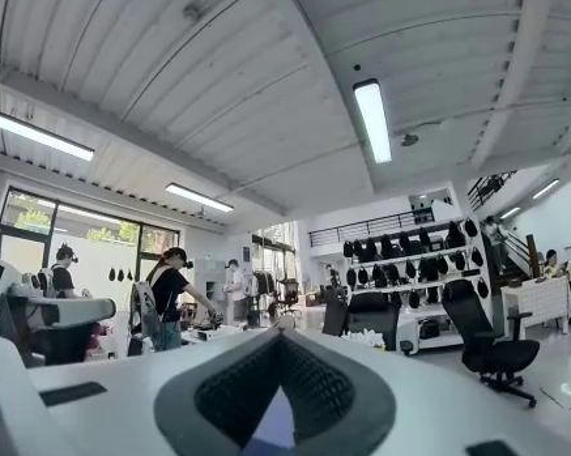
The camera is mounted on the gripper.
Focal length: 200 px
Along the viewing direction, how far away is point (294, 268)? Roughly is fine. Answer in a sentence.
Point (294, 268) lies at roughly 7.28 m from the camera.
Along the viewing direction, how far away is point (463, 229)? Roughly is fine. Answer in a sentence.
Point (463, 229) lies at roughly 2.34 m from the camera.
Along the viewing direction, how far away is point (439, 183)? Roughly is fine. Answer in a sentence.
Point (439, 183) lies at roughly 3.01 m from the camera.
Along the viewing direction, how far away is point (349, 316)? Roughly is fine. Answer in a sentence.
Point (349, 316) lies at roughly 1.77 m from the camera.
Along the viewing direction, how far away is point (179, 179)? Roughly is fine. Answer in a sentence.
Point (179, 179) lies at roughly 2.99 m from the camera.
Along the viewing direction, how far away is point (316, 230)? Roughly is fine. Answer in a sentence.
Point (316, 230) lies at roughly 7.86 m from the camera.
